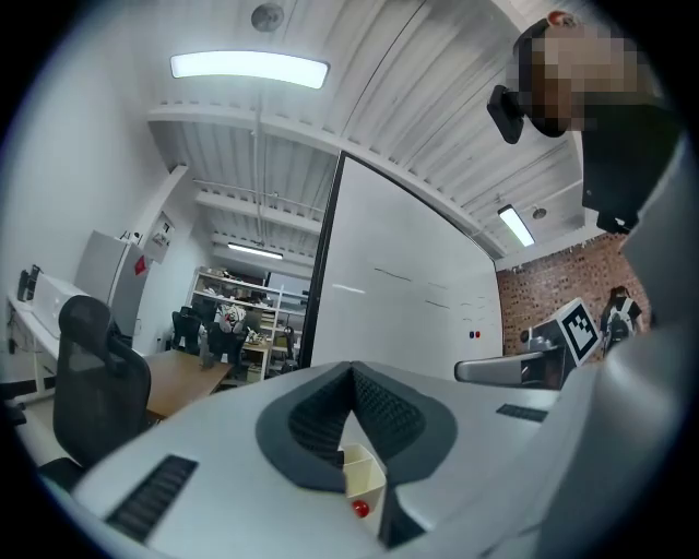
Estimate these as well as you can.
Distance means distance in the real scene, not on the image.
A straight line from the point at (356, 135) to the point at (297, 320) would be 5.36 m long.
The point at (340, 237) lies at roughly 0.37 m from the camera.
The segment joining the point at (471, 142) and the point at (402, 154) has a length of 0.80 m.
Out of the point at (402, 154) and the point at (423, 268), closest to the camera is the point at (423, 268).
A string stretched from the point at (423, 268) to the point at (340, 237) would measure 0.30 m.
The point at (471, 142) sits 1.24 m from the camera.
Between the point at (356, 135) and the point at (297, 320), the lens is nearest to the point at (356, 135).
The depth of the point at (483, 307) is 0.72 m.
